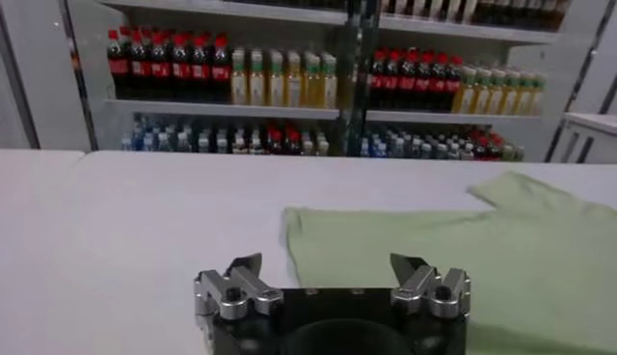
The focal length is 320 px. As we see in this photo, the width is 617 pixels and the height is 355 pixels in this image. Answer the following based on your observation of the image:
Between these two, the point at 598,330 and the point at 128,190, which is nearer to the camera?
the point at 598,330

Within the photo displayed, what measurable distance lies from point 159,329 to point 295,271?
0.137 m

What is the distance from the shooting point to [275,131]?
134.8cm

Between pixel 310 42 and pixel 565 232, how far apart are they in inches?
51.07

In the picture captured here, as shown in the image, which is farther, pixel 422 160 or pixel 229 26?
pixel 229 26

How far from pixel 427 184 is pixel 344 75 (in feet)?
2.659

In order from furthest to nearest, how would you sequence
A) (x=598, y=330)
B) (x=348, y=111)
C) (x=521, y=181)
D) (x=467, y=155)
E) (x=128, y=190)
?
(x=467, y=155)
(x=348, y=111)
(x=521, y=181)
(x=128, y=190)
(x=598, y=330)

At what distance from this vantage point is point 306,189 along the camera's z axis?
19.54 inches

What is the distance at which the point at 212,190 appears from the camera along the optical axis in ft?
1.538

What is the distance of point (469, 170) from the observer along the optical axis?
0.628 metres

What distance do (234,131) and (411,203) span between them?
109.4 cm

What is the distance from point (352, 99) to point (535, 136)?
3.219ft

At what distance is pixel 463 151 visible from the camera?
1.490 meters

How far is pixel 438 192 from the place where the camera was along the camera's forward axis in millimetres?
530

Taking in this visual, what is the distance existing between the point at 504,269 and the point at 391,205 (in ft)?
0.541

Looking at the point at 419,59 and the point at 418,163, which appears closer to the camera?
the point at 418,163

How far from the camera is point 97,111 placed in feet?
3.738

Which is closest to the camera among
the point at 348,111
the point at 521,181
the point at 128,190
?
the point at 128,190

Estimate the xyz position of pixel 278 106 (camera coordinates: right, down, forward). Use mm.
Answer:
(-123, -306, 1283)

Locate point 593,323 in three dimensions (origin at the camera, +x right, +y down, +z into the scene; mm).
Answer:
(278, 137, 309)

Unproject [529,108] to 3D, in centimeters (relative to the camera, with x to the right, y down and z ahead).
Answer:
(102.0, -34.1, 145.4)

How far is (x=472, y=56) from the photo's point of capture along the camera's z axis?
5.474ft

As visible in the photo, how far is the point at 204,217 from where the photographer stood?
409 millimetres
